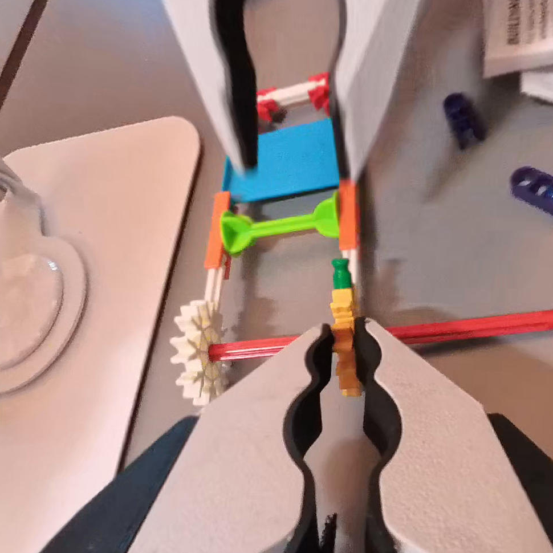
The photo places the surface at column 122, row 232 at a depth of 0.253 metres.
The photo places the surface at column 402, row 498 at a depth of 0.068 metres.
The photo places the surface at column 233, row 187 at a depth of 0.218 metres.
